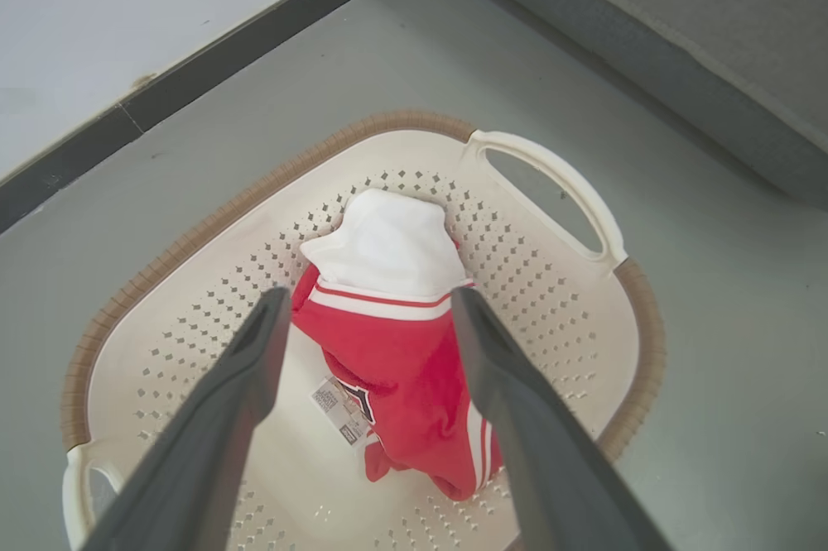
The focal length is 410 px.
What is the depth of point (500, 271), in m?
0.31
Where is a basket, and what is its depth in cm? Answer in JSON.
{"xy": [565, 291], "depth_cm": 26.2}
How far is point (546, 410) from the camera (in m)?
0.07
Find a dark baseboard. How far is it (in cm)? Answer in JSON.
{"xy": [204, 69], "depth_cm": 44.9}
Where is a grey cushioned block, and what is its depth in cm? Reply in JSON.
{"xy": [805, 167], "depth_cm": 31.9}
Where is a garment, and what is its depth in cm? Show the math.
Pixel: (370, 299)
Edges: (346, 210), (457, 499)
Size in the image = √((457 - 346)² + (499 - 210)²) = 310 px
Physical size ≈ 20.0 cm
Depth = focal length × physical size / size in the image = 410 × 20.0 / 310 = 26.5 cm
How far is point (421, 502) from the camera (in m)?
0.29
